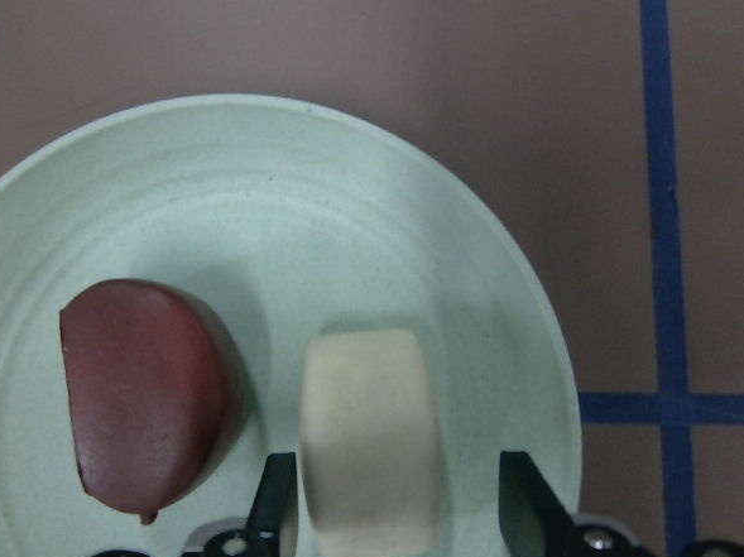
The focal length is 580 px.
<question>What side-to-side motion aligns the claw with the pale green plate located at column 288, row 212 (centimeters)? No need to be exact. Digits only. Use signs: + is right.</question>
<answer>-3</answer>
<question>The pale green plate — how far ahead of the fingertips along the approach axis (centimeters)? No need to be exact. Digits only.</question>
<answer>4</answer>
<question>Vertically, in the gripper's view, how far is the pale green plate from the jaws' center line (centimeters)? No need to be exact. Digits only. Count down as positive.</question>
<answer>-7</answer>
